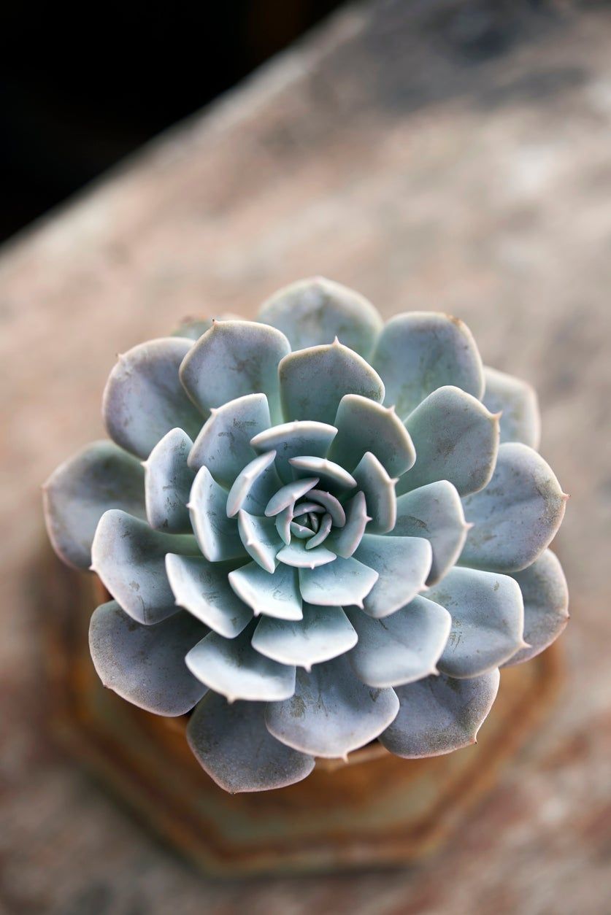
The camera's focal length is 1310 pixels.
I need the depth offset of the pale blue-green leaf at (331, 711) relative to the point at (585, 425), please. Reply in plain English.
Around -15.3 cm, I think.

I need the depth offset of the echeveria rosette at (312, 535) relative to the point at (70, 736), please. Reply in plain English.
Around -10.2 cm, I think.

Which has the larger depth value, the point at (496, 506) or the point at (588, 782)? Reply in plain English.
The point at (588, 782), by depth.

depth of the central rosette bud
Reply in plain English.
The camera is 30.2 cm from the central rosette bud.

